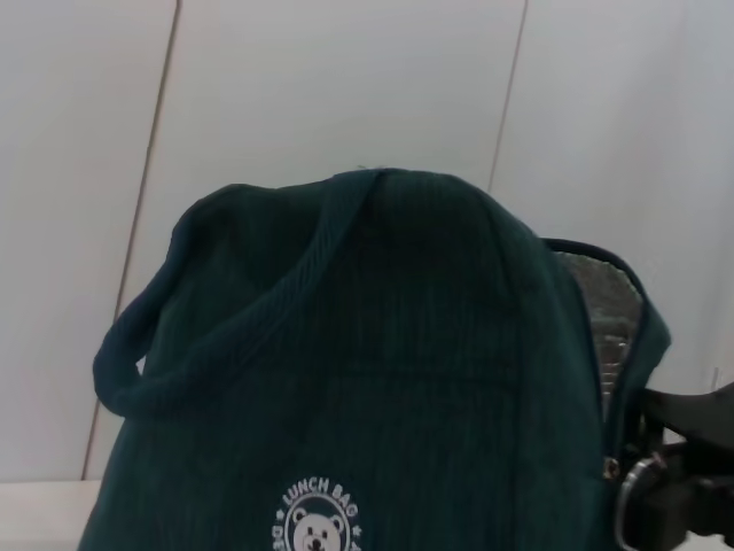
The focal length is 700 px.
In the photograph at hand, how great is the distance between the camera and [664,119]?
0.98m

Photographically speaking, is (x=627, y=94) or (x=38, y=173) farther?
(x=627, y=94)

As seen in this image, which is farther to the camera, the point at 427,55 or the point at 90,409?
the point at 427,55

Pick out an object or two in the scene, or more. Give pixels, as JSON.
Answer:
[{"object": "bag", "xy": [380, 380]}]

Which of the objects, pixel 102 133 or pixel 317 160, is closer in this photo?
pixel 102 133

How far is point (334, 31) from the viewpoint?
57.6 cm

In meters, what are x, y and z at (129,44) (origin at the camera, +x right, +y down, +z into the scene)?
(-0.151, -0.154, 0.463)

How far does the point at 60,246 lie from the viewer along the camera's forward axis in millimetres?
450

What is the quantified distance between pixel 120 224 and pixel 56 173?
0.170 feet

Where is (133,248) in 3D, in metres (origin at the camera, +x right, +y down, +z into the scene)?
(-0.155, -0.021, 0.483)

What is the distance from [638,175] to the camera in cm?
95.7

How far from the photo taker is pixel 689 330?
3.750 feet

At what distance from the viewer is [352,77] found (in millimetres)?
594

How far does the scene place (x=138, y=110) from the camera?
0.47 meters

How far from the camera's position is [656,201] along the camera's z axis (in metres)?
1.00

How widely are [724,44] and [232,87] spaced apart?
897 mm

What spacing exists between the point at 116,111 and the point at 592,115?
1.969ft

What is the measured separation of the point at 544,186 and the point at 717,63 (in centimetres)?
48.5
